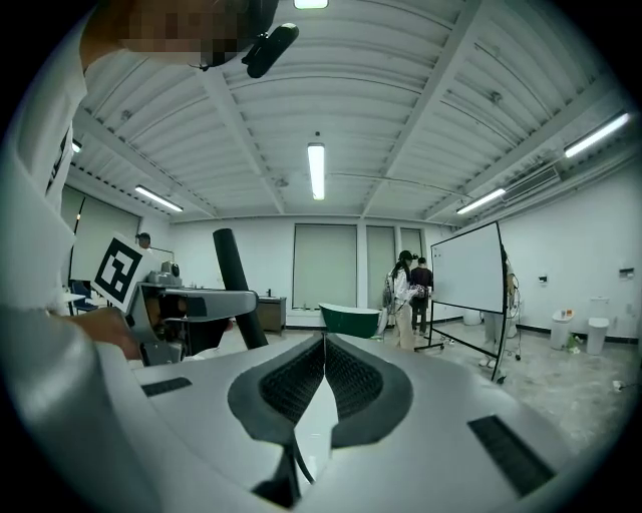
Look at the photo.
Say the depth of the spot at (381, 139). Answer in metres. It's roughly 1.845 m from the lens.
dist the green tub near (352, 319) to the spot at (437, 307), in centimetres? 256.0 cm
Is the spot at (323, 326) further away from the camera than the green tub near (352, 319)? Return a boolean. true
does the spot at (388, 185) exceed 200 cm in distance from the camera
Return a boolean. true
